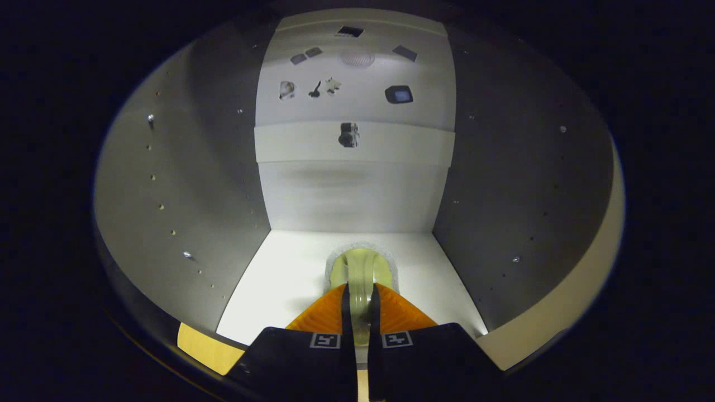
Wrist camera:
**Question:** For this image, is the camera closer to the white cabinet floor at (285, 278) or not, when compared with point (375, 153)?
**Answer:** yes

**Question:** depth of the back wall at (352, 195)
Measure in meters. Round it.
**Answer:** It's roughly 0.30 m from the lens.

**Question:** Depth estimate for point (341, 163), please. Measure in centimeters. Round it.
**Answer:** 28 cm.

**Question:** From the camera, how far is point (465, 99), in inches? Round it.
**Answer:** 8 in or so.

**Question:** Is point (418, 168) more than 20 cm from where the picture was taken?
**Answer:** yes

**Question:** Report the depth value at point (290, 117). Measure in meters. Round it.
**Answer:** The depth is 0.24 m.

